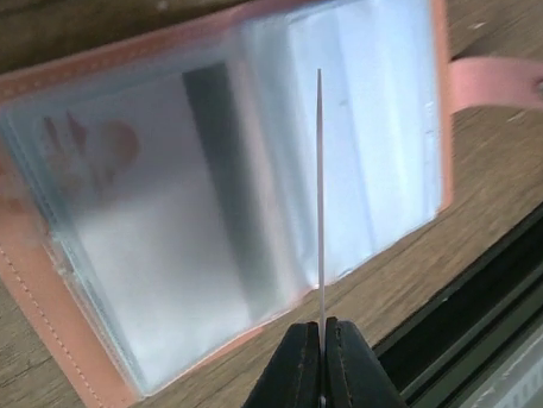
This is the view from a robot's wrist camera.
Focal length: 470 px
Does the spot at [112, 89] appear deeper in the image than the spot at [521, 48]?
Nope.
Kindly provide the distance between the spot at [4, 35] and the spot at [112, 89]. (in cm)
2.5 centimeters.
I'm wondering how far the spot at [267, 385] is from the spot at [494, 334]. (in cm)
25.5 centimeters.
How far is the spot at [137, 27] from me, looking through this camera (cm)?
11.8 centimeters.
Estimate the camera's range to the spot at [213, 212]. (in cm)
13.6 centimeters.
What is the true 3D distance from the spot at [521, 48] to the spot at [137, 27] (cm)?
16.6 centimeters.
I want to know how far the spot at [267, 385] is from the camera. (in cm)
6.7 centimeters.
